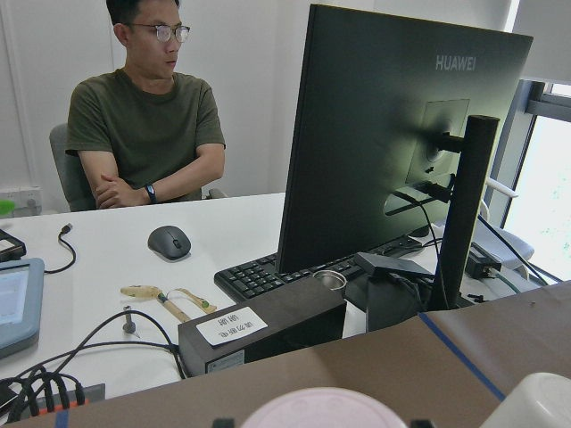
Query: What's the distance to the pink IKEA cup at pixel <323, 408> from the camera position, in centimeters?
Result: 16.3 cm
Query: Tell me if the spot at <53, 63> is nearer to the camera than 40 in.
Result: no
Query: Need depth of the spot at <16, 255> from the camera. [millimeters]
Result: 765 mm
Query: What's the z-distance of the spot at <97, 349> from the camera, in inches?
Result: 22.6 in
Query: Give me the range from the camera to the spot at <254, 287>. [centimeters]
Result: 70.1 cm
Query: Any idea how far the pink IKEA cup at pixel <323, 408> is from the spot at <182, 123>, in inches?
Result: 47.8 in
